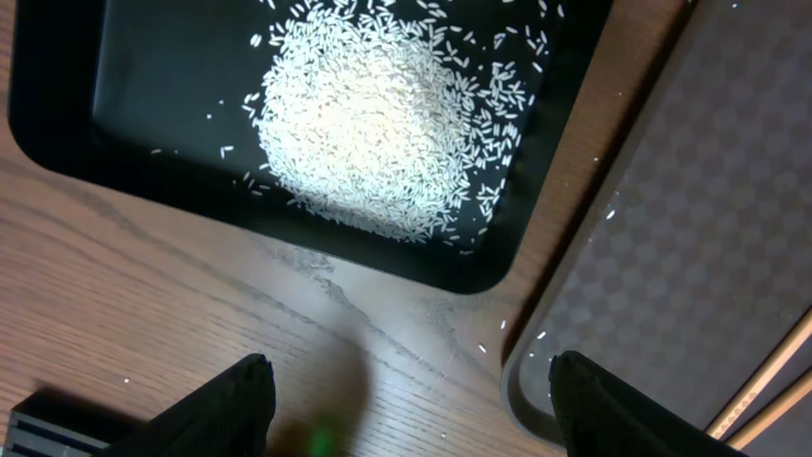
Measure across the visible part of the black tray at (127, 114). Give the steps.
Actual size ~ 27.7 cm
Opposite edges: (22, 147), (556, 147)
Apparent size = 556 - 22 = 534 px
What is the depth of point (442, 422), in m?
0.29
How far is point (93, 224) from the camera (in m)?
0.26
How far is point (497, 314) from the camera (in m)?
0.27
